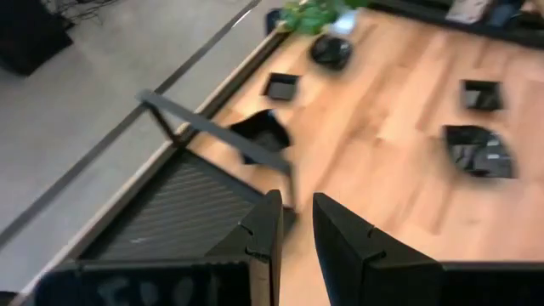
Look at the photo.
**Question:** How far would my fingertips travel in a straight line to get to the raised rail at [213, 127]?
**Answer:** My estimate: 8.3 in.

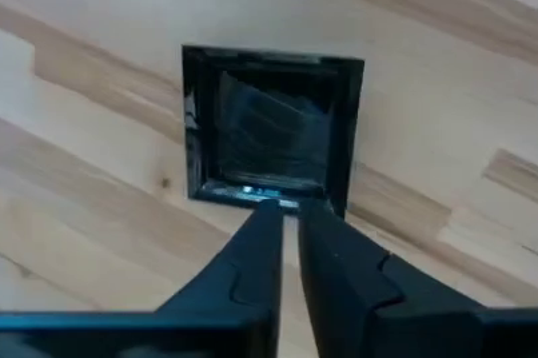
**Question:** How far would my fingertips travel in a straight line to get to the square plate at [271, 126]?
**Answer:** My estimate: 2.5 in.

